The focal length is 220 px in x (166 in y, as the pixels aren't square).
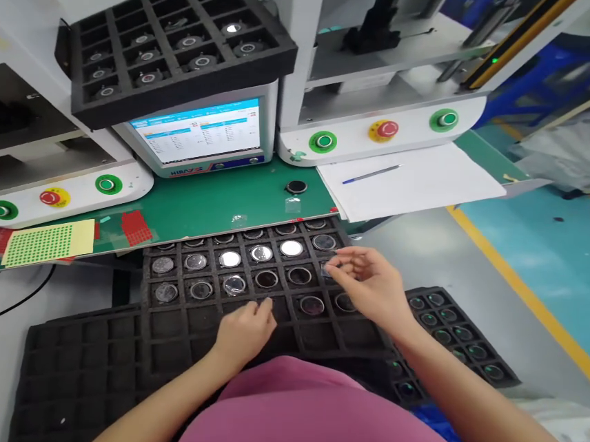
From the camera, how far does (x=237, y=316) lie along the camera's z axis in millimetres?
307

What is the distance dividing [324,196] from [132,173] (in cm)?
42.5

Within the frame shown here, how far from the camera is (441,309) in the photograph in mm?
978

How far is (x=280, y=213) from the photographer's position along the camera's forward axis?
47.7 cm

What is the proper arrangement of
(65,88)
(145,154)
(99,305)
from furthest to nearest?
(99,305), (145,154), (65,88)

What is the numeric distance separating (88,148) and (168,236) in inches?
13.06

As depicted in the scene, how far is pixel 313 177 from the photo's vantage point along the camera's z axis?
20.91 inches

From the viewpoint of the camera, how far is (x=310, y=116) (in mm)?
487

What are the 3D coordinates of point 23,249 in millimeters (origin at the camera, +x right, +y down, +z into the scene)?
(-613, 90, 357)

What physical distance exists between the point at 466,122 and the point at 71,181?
0.86m

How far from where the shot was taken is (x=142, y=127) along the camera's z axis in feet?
1.04

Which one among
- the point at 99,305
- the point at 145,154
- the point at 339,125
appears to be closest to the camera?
the point at 145,154

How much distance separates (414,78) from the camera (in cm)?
55.1

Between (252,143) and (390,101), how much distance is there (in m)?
0.31

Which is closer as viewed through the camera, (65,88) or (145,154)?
(65,88)

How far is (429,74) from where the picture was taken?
555 mm

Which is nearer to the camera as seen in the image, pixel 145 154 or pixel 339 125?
pixel 145 154

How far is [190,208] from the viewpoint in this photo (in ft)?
1.50

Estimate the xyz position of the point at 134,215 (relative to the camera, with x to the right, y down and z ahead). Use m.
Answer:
(-0.368, -0.016, 0.435)

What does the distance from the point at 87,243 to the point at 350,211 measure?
1.897 feet

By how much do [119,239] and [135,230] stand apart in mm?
42

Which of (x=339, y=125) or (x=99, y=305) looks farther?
(x=99, y=305)

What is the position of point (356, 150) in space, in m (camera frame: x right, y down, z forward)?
(0.124, -0.200, 0.529)
